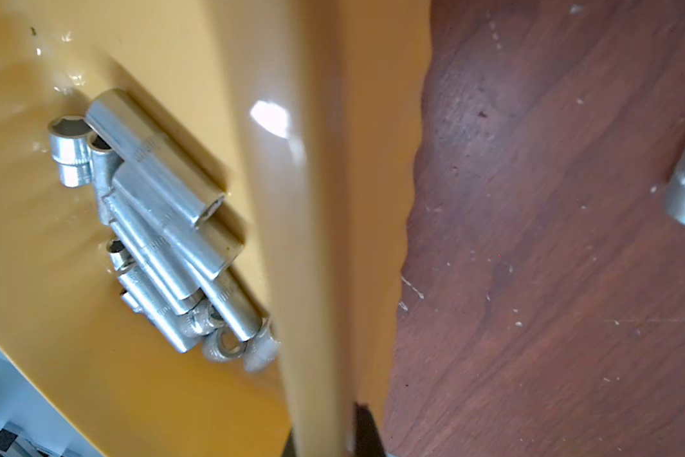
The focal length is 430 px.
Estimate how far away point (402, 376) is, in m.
0.229
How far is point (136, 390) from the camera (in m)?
0.234
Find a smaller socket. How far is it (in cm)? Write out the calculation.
Position in the image: (67, 130)
Edge pixels: (70, 116), (70, 187)
Span in the image = 187 - 116 = 71 px
Physical span ≈ 3.0 cm
Depth = focal length × physical span / span in the image = 430 × 3.0 / 71 = 18.2 cm
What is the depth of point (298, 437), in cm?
6.4
